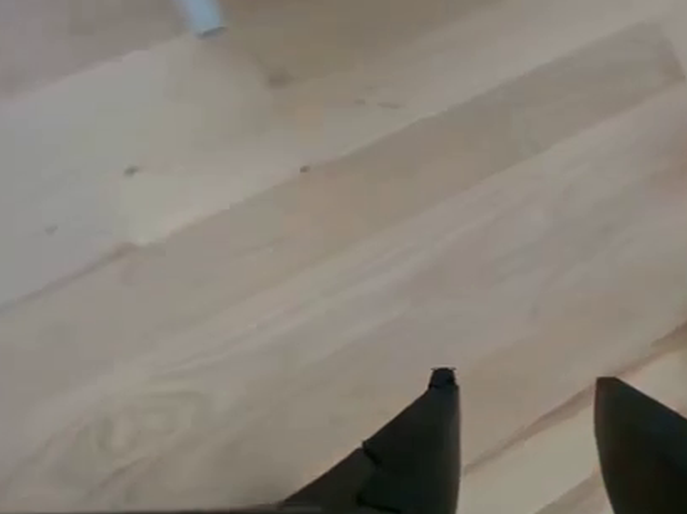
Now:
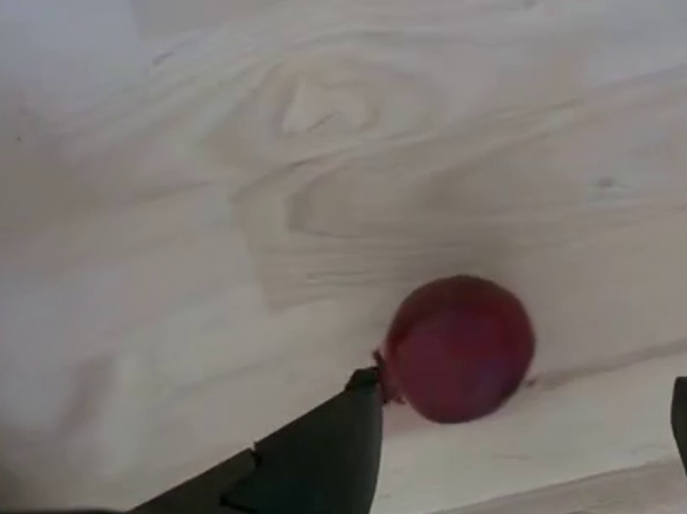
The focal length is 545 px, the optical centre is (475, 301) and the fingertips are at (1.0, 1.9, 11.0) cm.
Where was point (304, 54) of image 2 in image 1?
[115, 399]
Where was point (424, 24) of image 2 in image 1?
[193, 360]
